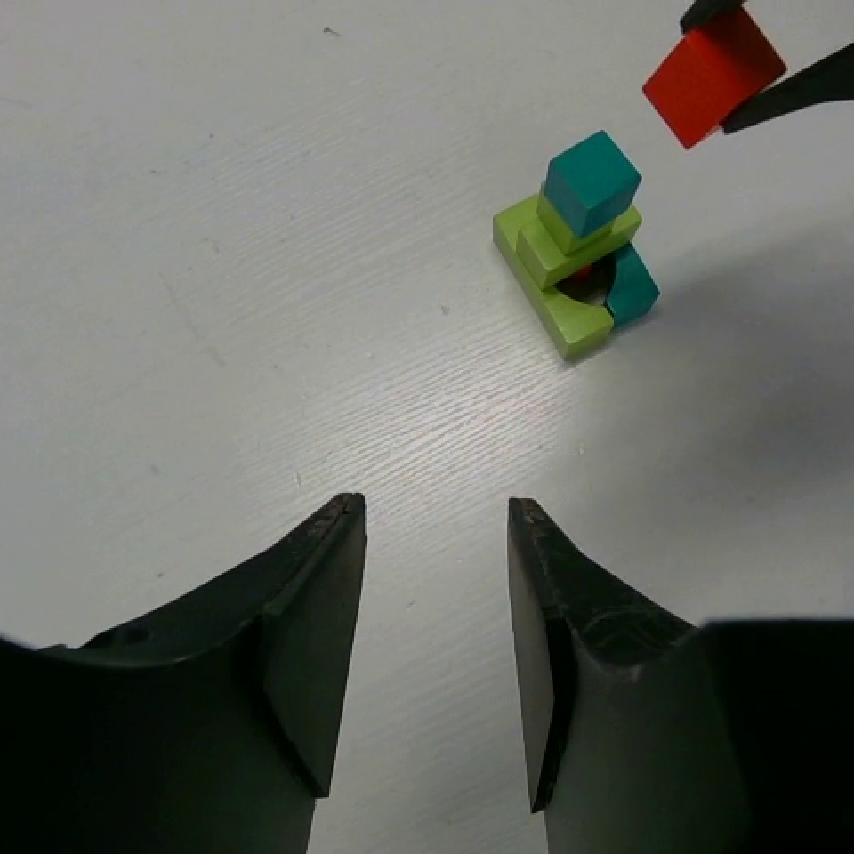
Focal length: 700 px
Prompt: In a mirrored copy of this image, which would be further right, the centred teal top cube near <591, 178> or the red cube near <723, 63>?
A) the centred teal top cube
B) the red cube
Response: A

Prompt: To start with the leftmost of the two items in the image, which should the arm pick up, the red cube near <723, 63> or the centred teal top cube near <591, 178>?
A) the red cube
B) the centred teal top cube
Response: B

